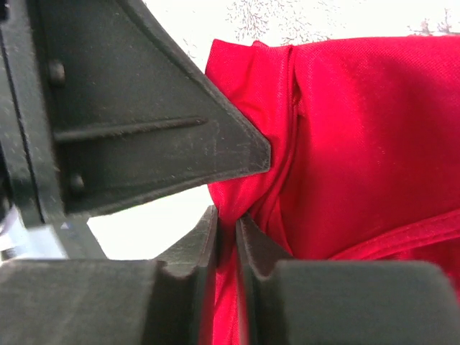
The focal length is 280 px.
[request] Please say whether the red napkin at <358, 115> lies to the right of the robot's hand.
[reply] yes
